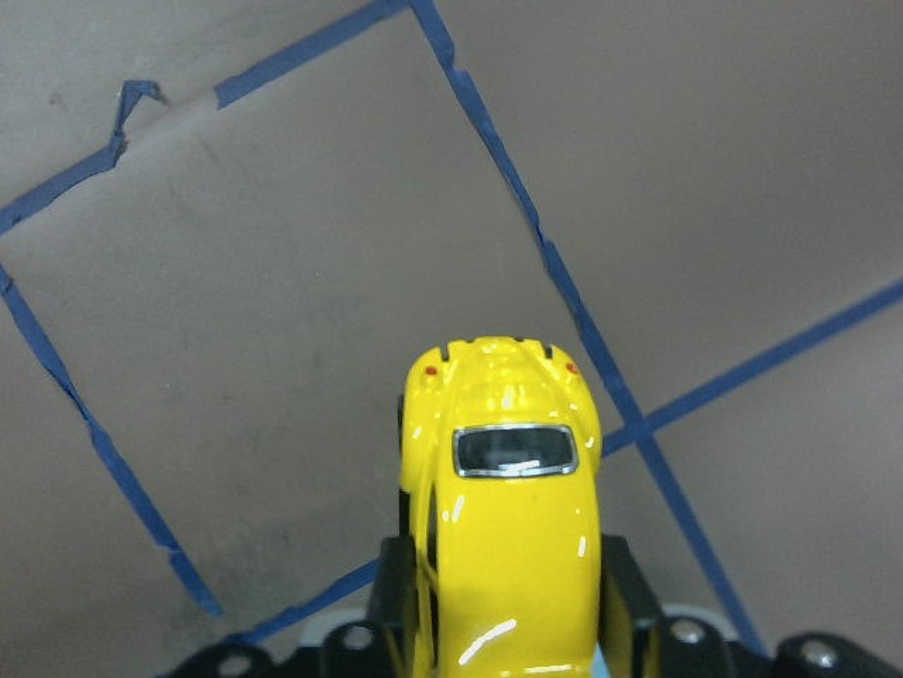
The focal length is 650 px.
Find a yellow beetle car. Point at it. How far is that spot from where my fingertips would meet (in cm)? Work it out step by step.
Where the fingertips would meet: at (504, 580), depth ≈ 16.0 cm
Yellow beetle car: at (497, 410), depth ≈ 16.1 cm
Forward = object depth − fingertip depth = 16.1 − 16.0 = 0.1 cm
Right of the fingertips ≈ -0.2 cm
Down from the fingertips ≈ -4.1 cm
Straight-line distance = √(forward² + right² + down²) = √(0.1² + (-0.2)² + (-4.1)²) = 4.1 cm
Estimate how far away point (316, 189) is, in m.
0.31
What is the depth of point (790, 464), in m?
0.33
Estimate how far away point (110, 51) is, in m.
0.30
